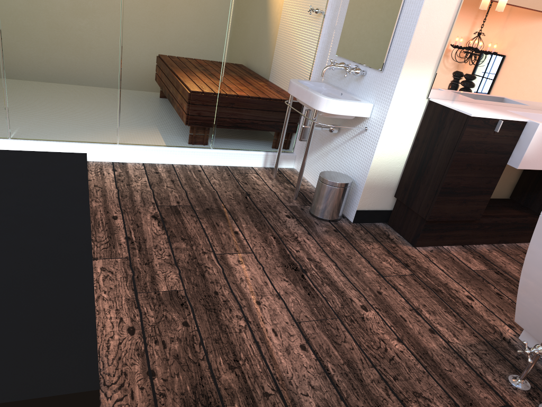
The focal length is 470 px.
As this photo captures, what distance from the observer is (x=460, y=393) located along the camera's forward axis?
1.82 metres

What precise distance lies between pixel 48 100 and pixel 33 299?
276 cm

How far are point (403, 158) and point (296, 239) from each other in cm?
87

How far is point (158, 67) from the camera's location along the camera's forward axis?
3.18m

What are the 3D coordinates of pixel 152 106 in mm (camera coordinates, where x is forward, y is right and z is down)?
(3297, -835, -811)

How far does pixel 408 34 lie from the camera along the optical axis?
8.46 ft

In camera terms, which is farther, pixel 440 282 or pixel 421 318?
pixel 440 282

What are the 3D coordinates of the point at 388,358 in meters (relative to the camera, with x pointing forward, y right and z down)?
(1.93, 0.49, 0.56)

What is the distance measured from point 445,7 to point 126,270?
7.05 feet

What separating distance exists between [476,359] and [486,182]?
1186 mm

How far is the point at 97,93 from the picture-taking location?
3.13 meters

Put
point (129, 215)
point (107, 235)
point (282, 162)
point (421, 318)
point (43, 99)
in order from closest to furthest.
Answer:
point (421, 318) → point (107, 235) → point (129, 215) → point (43, 99) → point (282, 162)

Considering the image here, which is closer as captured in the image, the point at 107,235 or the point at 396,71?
the point at 107,235

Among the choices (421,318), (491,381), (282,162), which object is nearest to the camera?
(491,381)

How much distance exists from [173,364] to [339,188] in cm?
162

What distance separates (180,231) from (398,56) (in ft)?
5.15

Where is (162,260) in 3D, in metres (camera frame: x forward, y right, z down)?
(2.30, -0.53, 0.19)

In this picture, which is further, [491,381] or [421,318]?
[421,318]

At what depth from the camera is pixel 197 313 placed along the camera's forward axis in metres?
1.98

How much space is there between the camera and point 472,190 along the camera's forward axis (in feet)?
9.10

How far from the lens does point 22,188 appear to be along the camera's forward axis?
1011 mm

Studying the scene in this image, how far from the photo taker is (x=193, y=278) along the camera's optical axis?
2211 mm

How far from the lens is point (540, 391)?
1904 millimetres
